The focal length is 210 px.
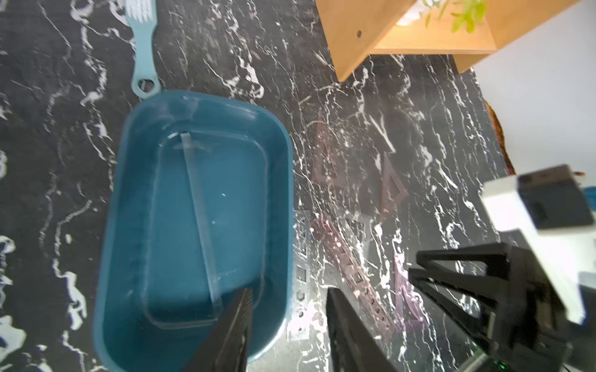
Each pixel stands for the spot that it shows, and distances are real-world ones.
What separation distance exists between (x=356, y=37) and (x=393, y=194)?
0.811ft

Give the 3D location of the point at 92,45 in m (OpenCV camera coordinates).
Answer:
(-0.238, -0.155, 0.249)

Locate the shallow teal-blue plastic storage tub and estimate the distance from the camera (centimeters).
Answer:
(129, 224), 20.6 centimeters

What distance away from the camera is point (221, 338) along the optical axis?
2.46 inches

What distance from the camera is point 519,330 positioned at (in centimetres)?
16.3

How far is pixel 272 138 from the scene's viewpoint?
0.27 m

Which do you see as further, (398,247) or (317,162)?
(398,247)

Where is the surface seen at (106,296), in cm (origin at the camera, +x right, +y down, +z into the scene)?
(-14.9, 8.7, 16.8)

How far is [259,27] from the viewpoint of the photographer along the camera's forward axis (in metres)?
0.33

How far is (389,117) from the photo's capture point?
0.40 m

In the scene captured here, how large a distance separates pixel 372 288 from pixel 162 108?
14.30 inches

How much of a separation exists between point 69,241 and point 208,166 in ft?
0.50

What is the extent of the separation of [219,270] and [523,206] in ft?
0.95

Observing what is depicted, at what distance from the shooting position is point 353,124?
0.36 metres

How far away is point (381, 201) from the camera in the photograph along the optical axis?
35.9cm

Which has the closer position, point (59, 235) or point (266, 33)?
point (59, 235)

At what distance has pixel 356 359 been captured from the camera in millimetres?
60

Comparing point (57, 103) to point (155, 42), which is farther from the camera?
point (155, 42)
